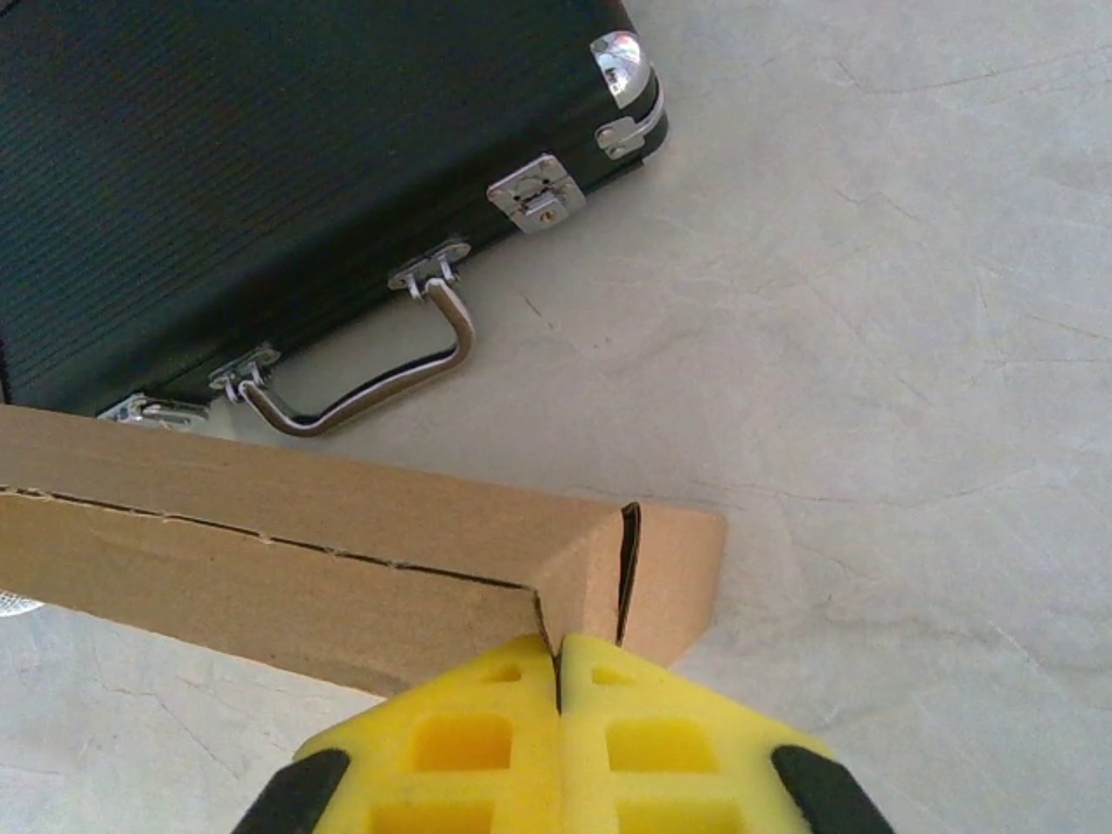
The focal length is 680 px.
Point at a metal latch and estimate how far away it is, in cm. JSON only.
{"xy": [539, 195], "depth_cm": 24.0}
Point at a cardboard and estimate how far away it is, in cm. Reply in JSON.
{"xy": [341, 572], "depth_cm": 11.5}
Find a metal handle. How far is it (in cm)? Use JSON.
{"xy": [249, 390], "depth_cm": 28.6}
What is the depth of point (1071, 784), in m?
0.202
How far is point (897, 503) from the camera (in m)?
0.225
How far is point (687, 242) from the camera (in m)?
0.258
